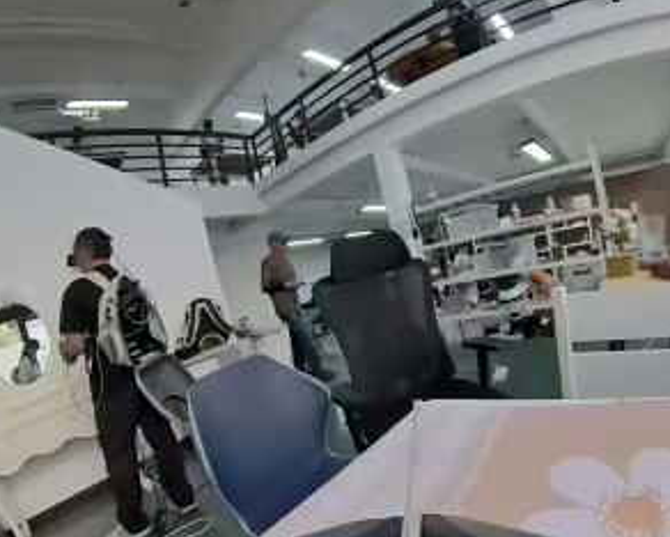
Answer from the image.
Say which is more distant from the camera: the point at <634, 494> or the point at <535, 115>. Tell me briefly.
That would be the point at <535, 115>.
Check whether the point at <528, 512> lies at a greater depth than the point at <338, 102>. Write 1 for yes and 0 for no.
0
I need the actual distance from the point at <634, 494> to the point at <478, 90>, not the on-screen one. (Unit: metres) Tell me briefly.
roughly 3.54 metres
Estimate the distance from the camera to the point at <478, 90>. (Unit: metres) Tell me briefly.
The camera is 2.99 metres from the point at <478, 90>.
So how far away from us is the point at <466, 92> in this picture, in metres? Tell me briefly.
About 3.07 metres.
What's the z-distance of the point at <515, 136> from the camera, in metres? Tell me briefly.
Depth: 4.41 metres.
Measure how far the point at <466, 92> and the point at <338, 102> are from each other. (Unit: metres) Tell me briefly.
1.92 metres or so.
